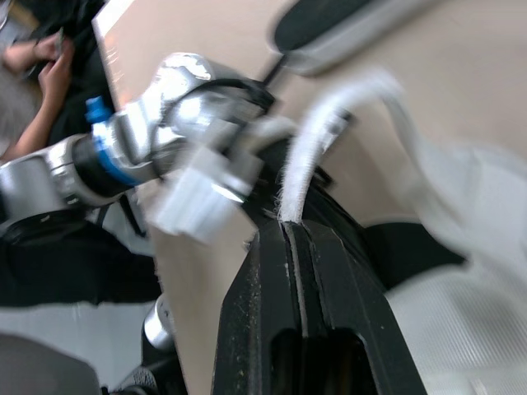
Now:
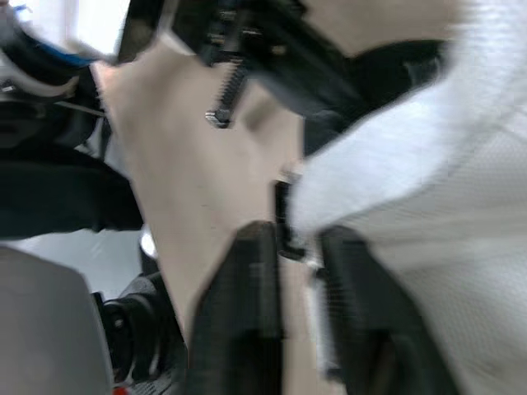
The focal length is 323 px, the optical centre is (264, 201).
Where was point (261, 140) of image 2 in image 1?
hidden
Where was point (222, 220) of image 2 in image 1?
hidden
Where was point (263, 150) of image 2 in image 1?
hidden
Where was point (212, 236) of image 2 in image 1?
hidden
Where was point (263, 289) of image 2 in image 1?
on the gripper
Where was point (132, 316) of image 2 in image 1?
out of view
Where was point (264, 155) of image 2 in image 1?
hidden
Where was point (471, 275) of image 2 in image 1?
out of view
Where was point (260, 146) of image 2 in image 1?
hidden
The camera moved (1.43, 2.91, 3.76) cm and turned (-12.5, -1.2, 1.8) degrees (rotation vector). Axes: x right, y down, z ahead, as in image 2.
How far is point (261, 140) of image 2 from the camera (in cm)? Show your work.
Same point in image 1: hidden, so can't triangulate
Estimated depth: about 22.7 cm
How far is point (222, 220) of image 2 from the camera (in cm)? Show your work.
Same point in image 1: hidden, so can't triangulate
Estimated depth: about 24.1 cm
